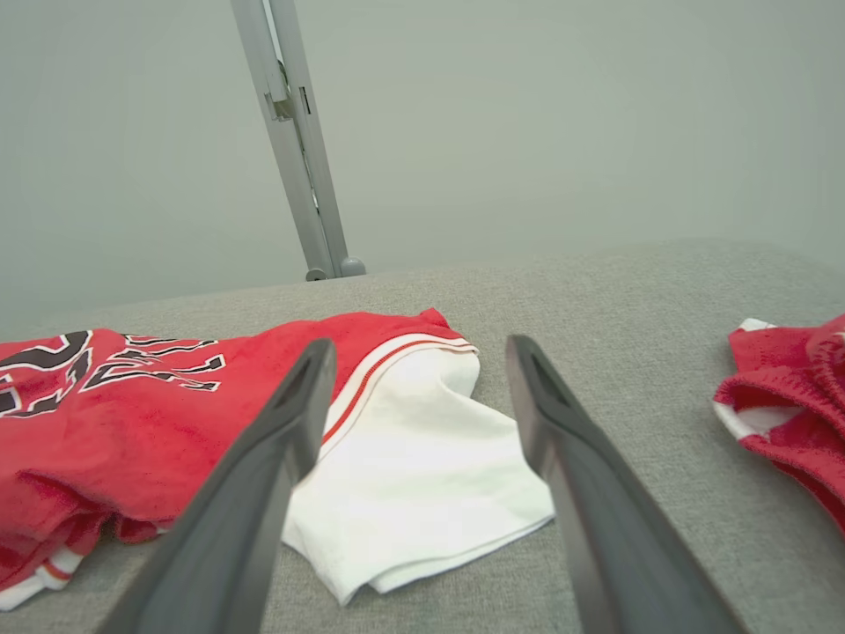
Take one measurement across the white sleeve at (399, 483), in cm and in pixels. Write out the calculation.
Physical size ≈ 8.5 cm
Edges: (359, 402), (444, 572)
Size in the image = √((444 - 359)² + (572 - 402)²) = 190 px
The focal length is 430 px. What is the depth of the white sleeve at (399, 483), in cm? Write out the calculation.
Distance = focal length · physical size / size in the image = 430 · 8.5 / 190 = 19.2 cm
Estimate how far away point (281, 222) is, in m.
0.671
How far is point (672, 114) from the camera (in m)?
0.594
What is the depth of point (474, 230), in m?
0.691
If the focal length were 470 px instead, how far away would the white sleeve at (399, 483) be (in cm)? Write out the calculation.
Distance = focal length · physical size / size in the image = 470 · 8.5 / 190 = 21.0 cm
